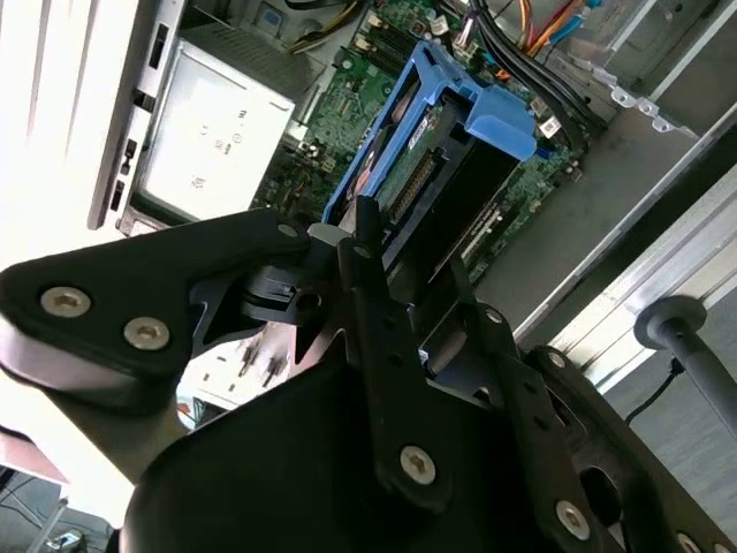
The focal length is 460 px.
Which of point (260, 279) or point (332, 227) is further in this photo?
point (332, 227)

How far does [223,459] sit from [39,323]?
0.031 m

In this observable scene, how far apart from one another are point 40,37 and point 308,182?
0.248 meters

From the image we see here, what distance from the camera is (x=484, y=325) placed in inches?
4.56

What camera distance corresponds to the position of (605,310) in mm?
557

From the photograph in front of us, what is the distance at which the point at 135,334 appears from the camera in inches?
2.65

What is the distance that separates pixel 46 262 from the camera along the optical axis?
6.9 cm

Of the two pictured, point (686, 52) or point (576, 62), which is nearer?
point (686, 52)

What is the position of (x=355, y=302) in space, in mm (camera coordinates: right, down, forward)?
(-2, 6, 93)

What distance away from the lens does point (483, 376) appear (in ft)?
0.340

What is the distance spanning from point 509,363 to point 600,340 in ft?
1.828

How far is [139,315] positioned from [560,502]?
0.234 ft

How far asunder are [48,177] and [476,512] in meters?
0.361

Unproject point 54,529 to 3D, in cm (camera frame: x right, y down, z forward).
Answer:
(-174.1, 142.3, 251.4)

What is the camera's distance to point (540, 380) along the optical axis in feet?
0.321

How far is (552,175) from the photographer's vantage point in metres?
0.449

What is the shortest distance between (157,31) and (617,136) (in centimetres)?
37.6

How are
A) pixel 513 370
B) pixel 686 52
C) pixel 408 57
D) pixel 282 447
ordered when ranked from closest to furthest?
pixel 282 447, pixel 513 370, pixel 686 52, pixel 408 57

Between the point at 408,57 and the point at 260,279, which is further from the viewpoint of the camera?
the point at 408,57

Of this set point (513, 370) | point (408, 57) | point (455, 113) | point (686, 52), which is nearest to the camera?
point (513, 370)

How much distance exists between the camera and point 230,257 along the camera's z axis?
0.092 metres

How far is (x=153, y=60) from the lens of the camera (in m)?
0.275

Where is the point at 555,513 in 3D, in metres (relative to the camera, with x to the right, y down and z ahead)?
(0.028, 0.036, 0.068)
